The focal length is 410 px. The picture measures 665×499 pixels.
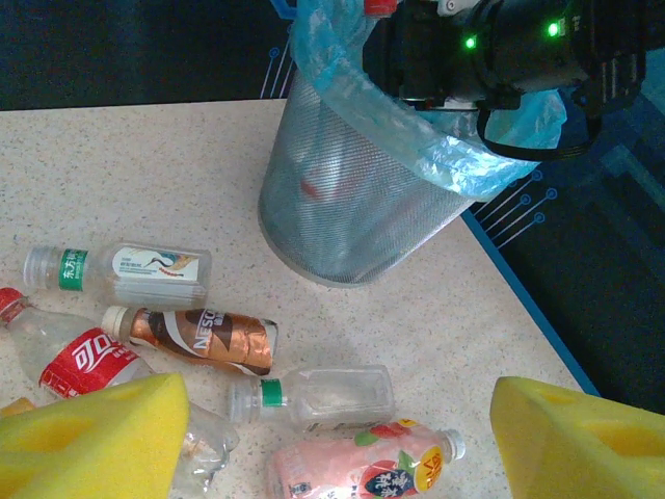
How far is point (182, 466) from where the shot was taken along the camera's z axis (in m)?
0.35

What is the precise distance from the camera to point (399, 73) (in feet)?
0.91

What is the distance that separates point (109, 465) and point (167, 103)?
60.7 centimetres

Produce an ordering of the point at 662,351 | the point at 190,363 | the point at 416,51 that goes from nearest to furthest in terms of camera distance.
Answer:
the point at 416,51, the point at 190,363, the point at 662,351

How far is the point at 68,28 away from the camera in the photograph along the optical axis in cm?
43.8

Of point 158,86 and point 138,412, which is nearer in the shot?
point 138,412

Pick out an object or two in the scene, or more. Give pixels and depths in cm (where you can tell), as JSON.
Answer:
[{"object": "pink bottle", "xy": [364, 473], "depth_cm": 36.5}, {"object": "bin", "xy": [353, 198], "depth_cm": 37.8}, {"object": "green-labelled bottle", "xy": [125, 267], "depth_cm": 37.8}, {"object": "clear bottle", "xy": [322, 395]}]

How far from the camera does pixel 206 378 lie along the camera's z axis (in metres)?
0.41

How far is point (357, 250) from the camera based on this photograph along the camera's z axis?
449 millimetres

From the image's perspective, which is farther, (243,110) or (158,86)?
(243,110)

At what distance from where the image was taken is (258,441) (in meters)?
0.40

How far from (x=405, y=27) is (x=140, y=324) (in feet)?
1.10

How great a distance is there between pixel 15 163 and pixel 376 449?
493 millimetres

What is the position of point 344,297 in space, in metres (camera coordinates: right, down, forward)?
(0.016, 0.063, 0.527)

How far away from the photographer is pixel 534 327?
637mm

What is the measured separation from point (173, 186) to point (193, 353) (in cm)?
23.7

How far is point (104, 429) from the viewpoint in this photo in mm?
65

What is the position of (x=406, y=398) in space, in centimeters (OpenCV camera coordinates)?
(9.0, 18.0, 48.6)
